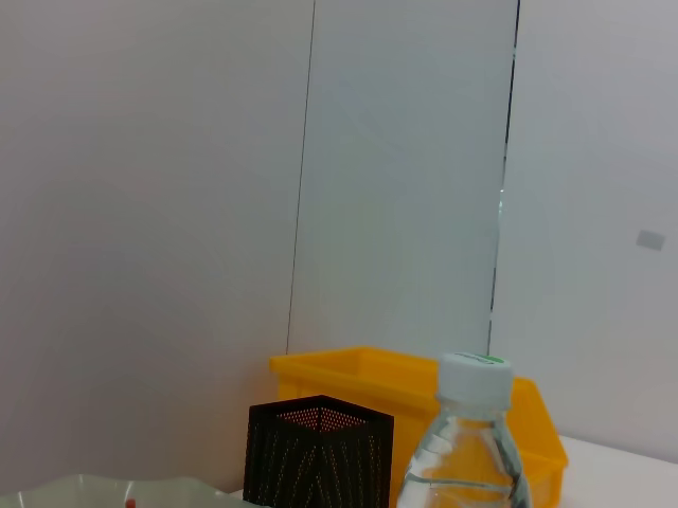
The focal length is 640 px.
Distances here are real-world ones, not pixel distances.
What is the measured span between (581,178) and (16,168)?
70.0 centimetres

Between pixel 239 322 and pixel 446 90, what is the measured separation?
1.367ft

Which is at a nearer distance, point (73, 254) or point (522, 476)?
point (522, 476)

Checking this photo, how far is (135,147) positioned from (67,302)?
4.75 inches

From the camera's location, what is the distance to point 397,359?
25.17 inches

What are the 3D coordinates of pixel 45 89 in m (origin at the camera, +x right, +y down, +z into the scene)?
(-0.185, -0.108, 0.421)

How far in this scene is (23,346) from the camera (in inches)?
16.67

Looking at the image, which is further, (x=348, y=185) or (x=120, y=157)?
(x=348, y=185)

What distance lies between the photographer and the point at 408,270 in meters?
0.767

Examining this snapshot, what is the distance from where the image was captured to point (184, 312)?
0.520 m

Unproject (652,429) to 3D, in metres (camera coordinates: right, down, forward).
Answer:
(0.394, 0.213, 0.803)

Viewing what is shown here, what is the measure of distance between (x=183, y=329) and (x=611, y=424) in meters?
0.590

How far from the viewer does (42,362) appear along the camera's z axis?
43.4cm

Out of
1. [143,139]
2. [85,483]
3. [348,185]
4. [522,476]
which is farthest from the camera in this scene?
[348,185]

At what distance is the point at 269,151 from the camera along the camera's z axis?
58.0 cm

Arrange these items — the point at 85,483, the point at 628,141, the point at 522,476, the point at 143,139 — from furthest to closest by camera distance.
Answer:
the point at 628,141 > the point at 143,139 > the point at 85,483 > the point at 522,476

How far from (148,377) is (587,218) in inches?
24.27

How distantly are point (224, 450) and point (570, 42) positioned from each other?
69.3cm

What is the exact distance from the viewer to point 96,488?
424 millimetres

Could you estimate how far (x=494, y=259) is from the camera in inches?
36.84

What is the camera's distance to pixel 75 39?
17.07 inches

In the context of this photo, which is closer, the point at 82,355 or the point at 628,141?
the point at 82,355

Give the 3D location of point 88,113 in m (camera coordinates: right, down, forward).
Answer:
(-0.166, -0.098, 0.444)
